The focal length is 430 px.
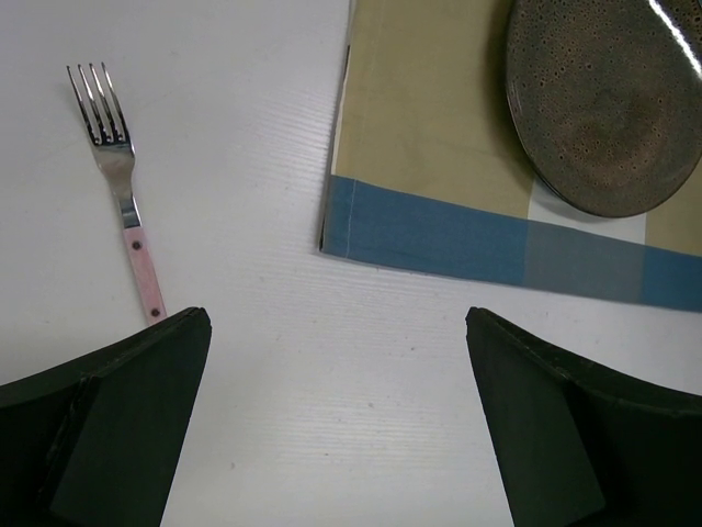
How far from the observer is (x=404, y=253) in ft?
1.12

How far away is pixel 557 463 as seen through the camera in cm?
8.4

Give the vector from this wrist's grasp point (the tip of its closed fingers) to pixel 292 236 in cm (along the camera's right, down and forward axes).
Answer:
(-4.0, -4.1, 16.8)

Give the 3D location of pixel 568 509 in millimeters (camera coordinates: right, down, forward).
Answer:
(42, 46, 82)

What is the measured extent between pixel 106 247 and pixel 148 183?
0.164ft

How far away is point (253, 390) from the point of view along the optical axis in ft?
1.04

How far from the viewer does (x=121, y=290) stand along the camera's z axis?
11.23 inches

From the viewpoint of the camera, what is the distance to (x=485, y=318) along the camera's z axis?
132 mm

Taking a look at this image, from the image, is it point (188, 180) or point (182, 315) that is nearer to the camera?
point (182, 315)

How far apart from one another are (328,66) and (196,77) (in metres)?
0.09

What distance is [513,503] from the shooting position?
0.358 ft

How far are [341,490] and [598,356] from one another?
10.75 inches

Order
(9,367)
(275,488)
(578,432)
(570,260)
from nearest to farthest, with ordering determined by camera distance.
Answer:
1. (578,432)
2. (9,367)
3. (275,488)
4. (570,260)

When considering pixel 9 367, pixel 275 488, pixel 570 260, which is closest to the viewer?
pixel 9 367

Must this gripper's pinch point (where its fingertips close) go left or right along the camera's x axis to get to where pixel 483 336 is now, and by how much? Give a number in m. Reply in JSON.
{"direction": "right", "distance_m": 0.046}

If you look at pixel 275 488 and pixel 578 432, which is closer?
pixel 578 432

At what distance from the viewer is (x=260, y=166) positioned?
30.8 cm

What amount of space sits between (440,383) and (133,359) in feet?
0.99

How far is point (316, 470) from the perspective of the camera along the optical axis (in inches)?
13.17

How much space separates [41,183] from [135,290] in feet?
0.28

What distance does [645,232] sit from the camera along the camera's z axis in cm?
41.5

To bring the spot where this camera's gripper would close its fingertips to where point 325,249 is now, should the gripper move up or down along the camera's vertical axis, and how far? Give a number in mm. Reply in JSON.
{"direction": "up", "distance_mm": 31}

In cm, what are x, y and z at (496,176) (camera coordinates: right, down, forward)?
(12.0, -7.9, 36.2)

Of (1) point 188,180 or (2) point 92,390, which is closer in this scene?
(2) point 92,390

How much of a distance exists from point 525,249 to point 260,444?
0.890 ft

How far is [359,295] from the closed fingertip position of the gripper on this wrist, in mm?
187

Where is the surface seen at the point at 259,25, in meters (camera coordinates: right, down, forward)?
(-0.067, -0.173, 0.301)
